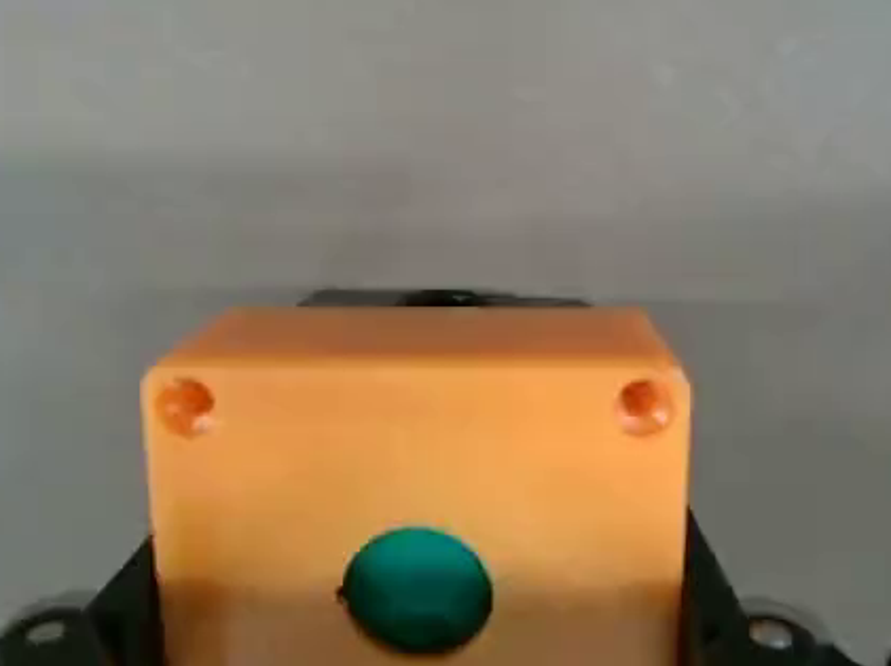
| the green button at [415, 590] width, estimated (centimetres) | 2.2 |
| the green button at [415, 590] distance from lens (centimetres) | 11.8 |
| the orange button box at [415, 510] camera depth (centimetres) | 11.6 |
